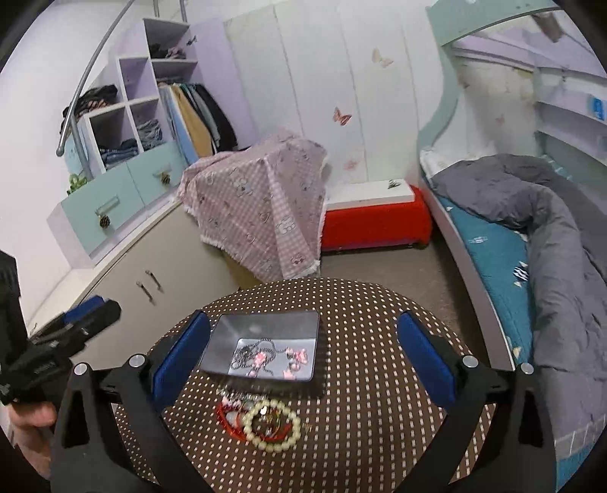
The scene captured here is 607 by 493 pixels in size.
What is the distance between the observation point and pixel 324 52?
109.1cm

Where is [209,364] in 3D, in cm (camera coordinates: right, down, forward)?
(-11.6, 14.7, 25.3)

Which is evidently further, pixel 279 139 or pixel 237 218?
pixel 279 139

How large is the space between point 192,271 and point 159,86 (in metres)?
1.057

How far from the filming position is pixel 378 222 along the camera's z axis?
135.4 centimetres

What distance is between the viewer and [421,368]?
0.254ft

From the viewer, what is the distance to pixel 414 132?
1.285 metres

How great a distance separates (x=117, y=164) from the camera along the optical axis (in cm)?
72.4

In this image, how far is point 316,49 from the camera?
1.086 m

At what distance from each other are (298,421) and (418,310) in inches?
8.67

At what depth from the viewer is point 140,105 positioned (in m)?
0.817

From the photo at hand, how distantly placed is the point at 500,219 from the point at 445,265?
543 mm

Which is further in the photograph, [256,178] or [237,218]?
[237,218]

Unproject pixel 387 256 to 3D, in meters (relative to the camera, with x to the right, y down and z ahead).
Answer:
(0.550, 0.053, 1.457)

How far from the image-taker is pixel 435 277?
1.198 metres

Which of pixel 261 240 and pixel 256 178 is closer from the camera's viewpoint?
pixel 256 178

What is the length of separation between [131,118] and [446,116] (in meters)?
1.793
